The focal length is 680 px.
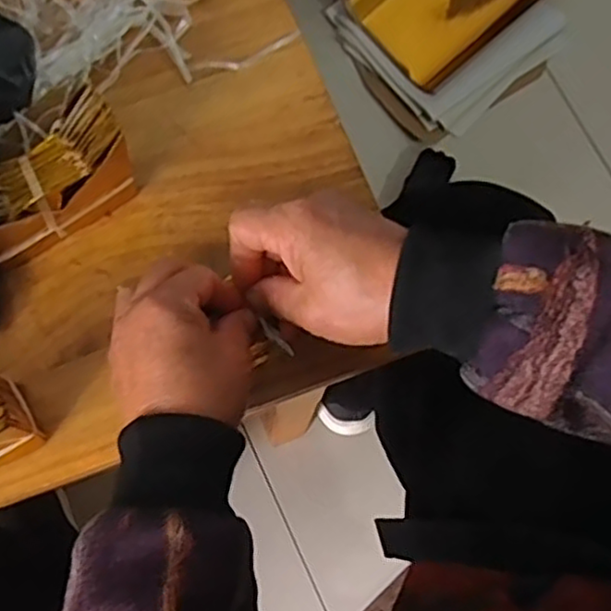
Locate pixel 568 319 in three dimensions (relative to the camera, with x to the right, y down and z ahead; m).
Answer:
(0.106, 0.008, 0.295)

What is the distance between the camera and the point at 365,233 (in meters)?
0.331

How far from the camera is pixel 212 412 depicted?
0.307 meters

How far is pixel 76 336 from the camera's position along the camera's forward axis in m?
0.404

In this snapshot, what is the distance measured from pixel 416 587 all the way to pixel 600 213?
731 mm

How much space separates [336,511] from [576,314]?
1.907 feet

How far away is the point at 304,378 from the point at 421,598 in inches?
5.97

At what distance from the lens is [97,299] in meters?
0.413

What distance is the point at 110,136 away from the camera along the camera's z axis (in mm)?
373

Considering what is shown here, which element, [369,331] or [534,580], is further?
[534,580]

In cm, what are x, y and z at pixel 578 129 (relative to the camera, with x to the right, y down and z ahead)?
(36.0, -22.5, 101.6)

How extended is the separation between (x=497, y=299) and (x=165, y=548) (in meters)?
0.176

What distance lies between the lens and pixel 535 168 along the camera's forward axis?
1024 millimetres

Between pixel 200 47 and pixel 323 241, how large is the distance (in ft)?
0.694

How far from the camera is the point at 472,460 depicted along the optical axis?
16.33 inches

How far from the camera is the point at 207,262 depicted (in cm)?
42.3

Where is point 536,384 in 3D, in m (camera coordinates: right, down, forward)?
(0.098, 0.036, 0.306)

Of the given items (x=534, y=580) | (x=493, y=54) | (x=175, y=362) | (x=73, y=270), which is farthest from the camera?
(x=493, y=54)

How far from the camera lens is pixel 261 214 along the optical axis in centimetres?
34.7

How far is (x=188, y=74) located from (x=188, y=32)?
1.19 inches

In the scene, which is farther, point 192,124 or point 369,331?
point 192,124

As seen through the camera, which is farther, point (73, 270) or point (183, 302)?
point (73, 270)

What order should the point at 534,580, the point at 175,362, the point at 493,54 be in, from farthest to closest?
the point at 493,54
the point at 534,580
the point at 175,362
